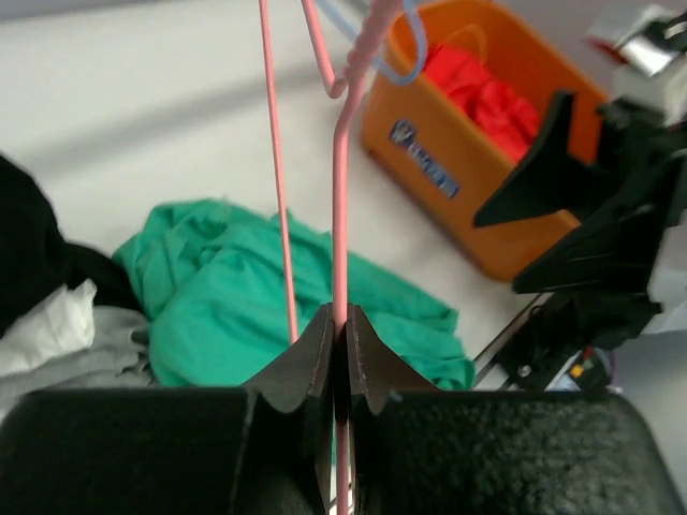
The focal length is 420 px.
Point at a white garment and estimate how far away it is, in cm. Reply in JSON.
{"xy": [58, 327], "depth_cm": 33.5}
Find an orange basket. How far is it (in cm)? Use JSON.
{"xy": [452, 171], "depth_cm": 51.7}
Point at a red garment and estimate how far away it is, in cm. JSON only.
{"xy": [487, 99], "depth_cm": 59.7}
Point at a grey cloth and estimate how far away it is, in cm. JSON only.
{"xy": [115, 362], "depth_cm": 36.3}
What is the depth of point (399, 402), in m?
0.04
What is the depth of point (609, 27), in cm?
25.6
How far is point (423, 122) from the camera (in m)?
0.51
